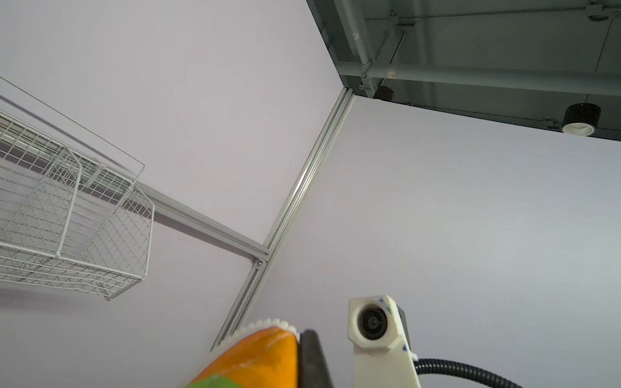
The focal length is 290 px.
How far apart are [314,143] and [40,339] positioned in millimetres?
741

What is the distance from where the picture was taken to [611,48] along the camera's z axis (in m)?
2.369

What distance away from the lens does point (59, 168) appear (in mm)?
372

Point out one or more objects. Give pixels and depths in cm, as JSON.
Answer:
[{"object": "jacket", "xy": [244, 377], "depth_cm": 6.8}]

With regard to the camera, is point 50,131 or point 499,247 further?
point 499,247

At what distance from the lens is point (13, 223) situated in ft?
1.166

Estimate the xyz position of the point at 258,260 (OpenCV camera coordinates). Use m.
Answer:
(-0.149, 0.174, 0.807)

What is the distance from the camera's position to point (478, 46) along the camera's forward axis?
2959 mm

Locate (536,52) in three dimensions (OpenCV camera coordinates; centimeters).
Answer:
(202.0, -119.2, 269.4)

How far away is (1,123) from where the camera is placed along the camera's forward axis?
30.3cm

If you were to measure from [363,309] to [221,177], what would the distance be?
1.593ft

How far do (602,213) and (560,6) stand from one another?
8.609 ft

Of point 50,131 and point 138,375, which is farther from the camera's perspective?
point 138,375

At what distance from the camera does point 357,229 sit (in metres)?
0.773

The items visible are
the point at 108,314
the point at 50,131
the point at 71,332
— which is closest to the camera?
the point at 50,131

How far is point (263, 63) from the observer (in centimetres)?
63.9

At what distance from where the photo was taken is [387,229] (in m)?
0.746

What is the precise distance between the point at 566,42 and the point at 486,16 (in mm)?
651
